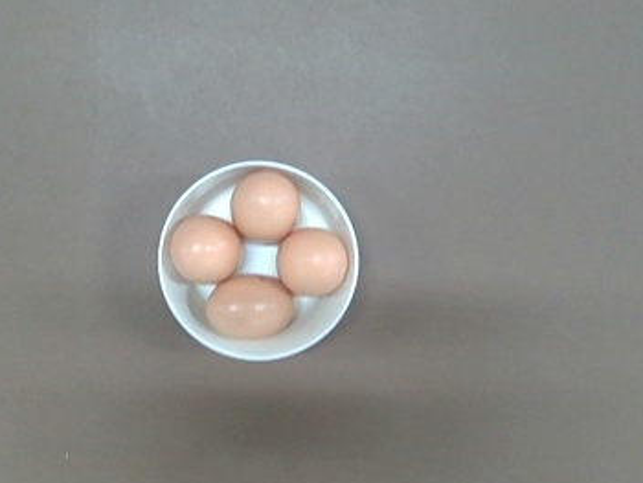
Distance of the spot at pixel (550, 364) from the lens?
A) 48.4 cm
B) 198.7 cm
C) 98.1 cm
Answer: A)
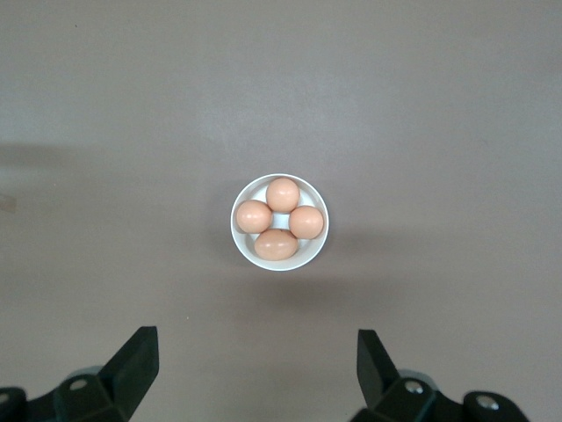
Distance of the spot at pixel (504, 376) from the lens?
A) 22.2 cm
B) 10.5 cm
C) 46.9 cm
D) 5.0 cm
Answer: C)
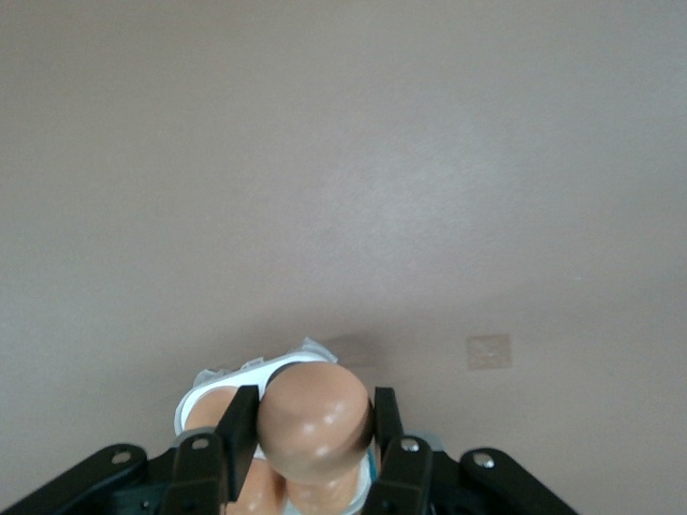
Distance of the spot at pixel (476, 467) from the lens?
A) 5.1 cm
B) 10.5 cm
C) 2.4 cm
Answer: B)
